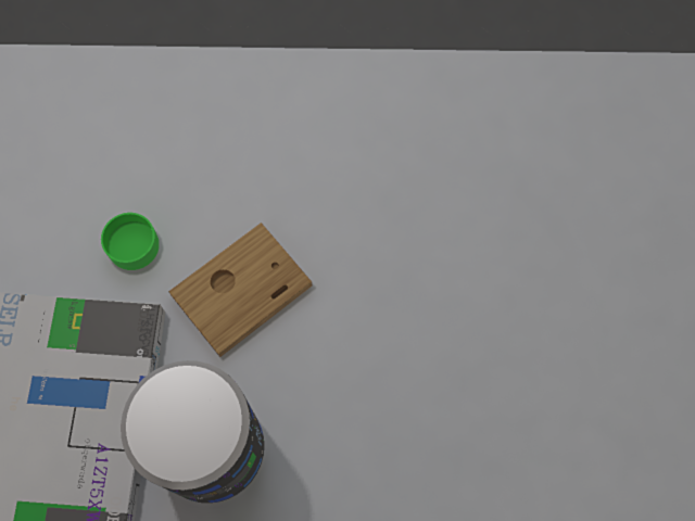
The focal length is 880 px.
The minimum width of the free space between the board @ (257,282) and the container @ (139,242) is 3.0 centimetres.
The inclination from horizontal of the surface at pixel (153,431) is 0 degrees.
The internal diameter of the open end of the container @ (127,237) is 3.6 centimetres.
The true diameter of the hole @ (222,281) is 1.8 centimetres.
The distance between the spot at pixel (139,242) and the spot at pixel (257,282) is 9.5 centimetres.
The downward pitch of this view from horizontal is 70 degrees.
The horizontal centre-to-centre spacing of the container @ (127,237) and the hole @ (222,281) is 7.6 centimetres.
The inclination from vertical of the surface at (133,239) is 90 degrees.
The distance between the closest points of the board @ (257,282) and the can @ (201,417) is 2.7 centimetres.
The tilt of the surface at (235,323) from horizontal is 0 degrees.
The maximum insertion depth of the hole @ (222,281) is 0.8 centimetres.
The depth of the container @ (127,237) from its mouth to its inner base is 1.4 centimetres.
